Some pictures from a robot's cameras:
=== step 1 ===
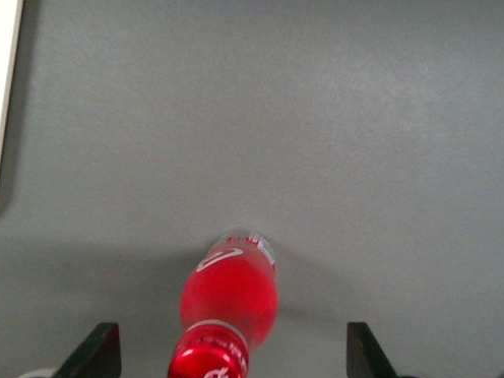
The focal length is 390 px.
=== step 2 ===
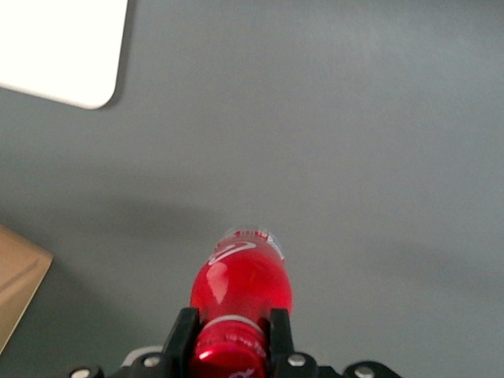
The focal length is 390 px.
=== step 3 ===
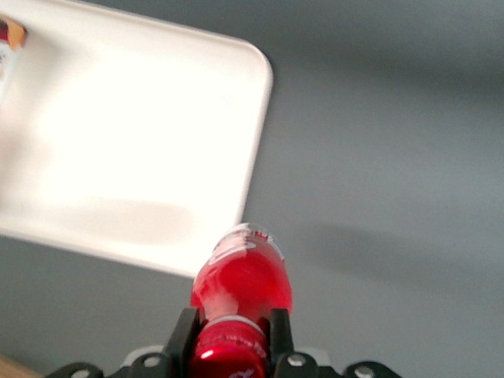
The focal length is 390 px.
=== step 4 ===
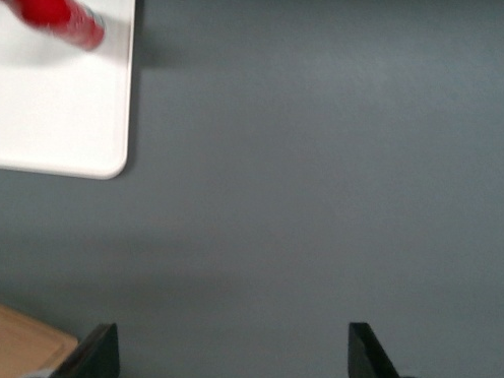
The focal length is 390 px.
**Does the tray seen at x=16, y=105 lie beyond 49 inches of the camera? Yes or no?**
No.

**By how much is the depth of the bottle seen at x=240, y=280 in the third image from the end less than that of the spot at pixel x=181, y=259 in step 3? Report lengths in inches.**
11.3 inches.

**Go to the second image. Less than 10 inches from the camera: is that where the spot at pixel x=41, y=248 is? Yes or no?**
No.

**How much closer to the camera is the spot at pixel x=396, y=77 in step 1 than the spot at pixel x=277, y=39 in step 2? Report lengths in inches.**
8.7 inches.

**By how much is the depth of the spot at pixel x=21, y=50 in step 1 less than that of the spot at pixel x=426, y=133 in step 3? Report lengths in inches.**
4.5 inches.

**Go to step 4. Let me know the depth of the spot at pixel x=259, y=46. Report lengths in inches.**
Roughly 20.1 inches.

